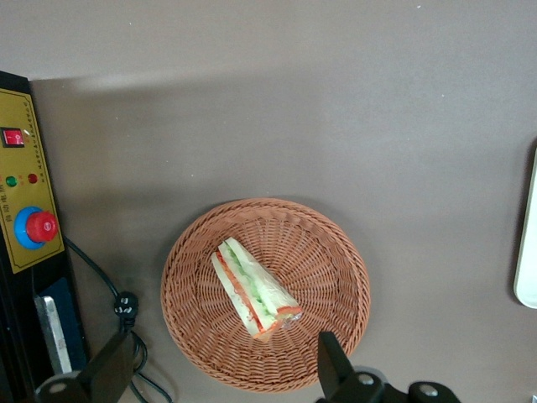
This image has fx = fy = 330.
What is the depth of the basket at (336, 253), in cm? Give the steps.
Physical size ~ 29.1 cm
Opposite edges: (161, 295), (370, 295)
Size in the image = 370 - 161 = 209 px
Depth = focal length * physical size / size in the image = 330 * 29.1 / 209 = 45.9 cm
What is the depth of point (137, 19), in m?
0.449
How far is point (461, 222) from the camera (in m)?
0.477
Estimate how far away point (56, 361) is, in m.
0.440
